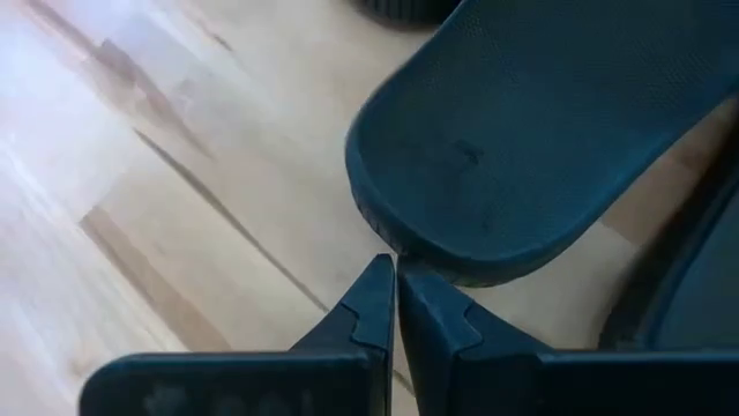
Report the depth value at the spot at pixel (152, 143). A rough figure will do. ~17 centimeters.
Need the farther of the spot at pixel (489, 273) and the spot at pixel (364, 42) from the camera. The spot at pixel (364, 42).
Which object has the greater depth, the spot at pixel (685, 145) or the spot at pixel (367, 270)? The spot at pixel (685, 145).
